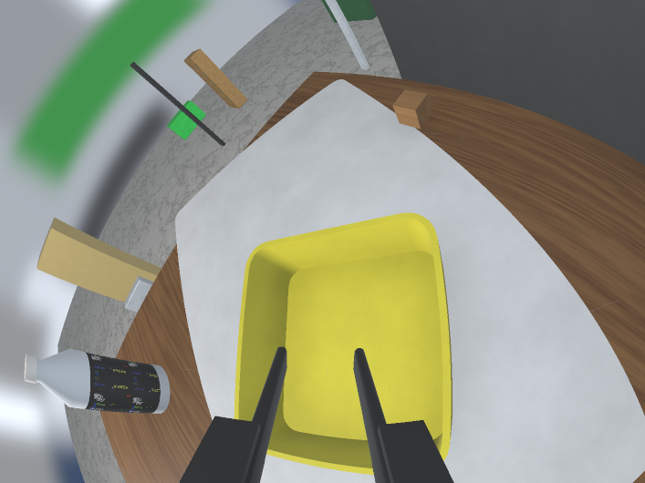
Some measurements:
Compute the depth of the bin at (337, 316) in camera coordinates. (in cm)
22.0 cm
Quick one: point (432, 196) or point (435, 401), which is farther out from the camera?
Point (432, 196)
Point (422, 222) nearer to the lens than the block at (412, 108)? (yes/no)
Yes
